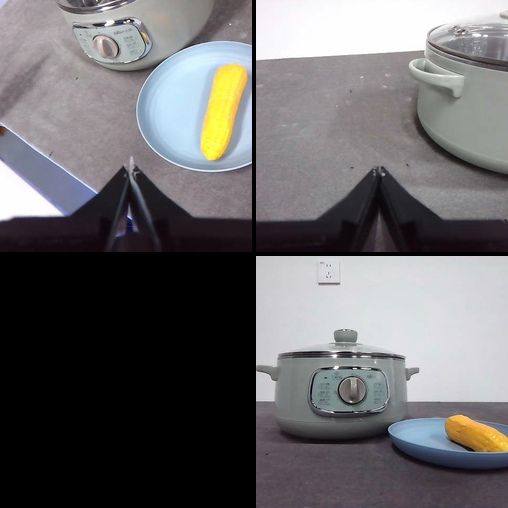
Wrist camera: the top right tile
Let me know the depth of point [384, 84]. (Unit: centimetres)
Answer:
About 54.1 centimetres from the camera.
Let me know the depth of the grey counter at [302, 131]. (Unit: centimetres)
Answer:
About 38.2 centimetres from the camera.
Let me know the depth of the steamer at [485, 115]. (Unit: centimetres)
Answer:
About 24.4 centimetres from the camera.
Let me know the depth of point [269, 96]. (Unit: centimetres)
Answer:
About 49.9 centimetres from the camera.
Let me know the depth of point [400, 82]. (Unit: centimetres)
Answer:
About 55.0 centimetres from the camera.
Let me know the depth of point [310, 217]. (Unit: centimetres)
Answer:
About 24.3 centimetres from the camera.
